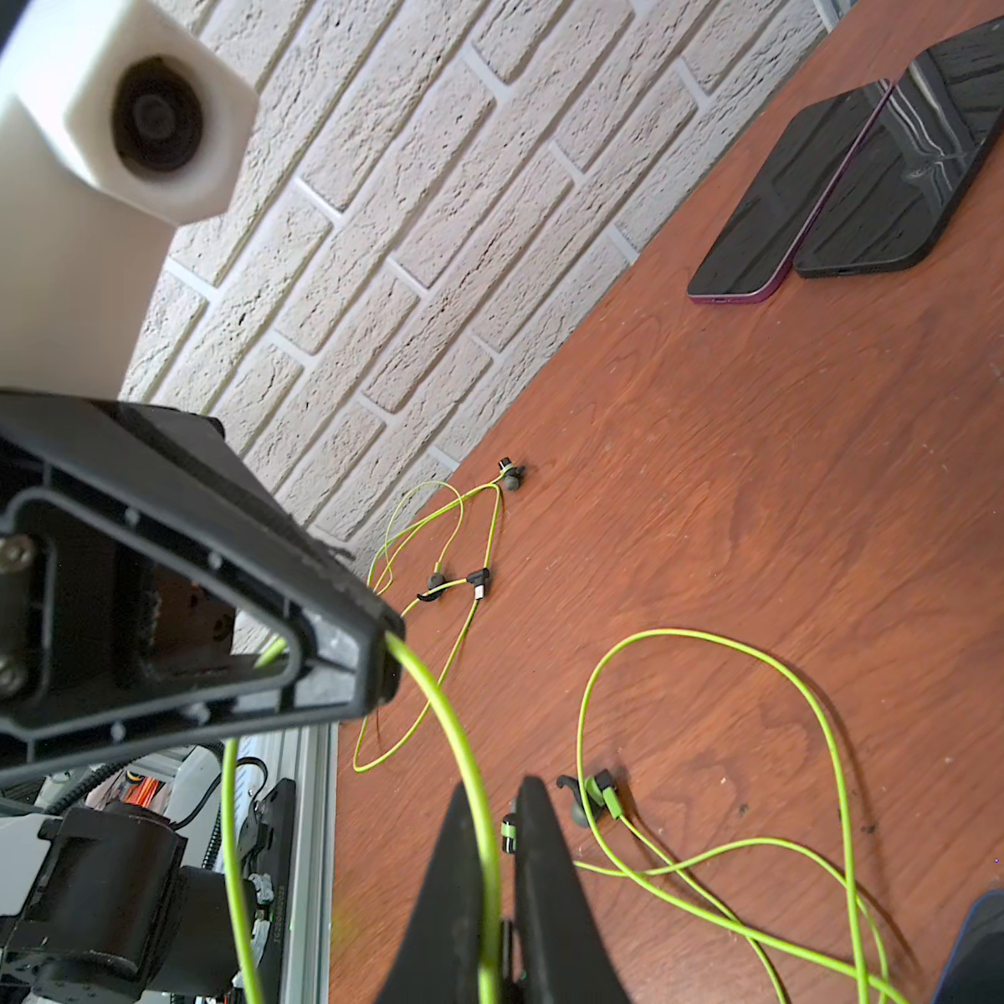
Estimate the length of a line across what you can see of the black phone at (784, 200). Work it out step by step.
Physical size ~ 14.7 cm
Edge pixels: (721, 302), (856, 88)
Size in the image = sqrt((856 - 721)**2 + (302 - 88)**2) = 253 px
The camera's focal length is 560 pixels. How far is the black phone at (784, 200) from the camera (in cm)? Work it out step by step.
Depth = focal length * physical size / size in the image = 560 * 14.7 / 253 = 32.5 cm
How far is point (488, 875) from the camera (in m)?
0.074
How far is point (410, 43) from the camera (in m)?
0.442
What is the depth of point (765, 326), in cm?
31.2
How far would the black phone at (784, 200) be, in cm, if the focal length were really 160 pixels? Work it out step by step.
Depth = focal length * physical size / size in the image = 160 * 14.7 / 253 = 9.3 cm
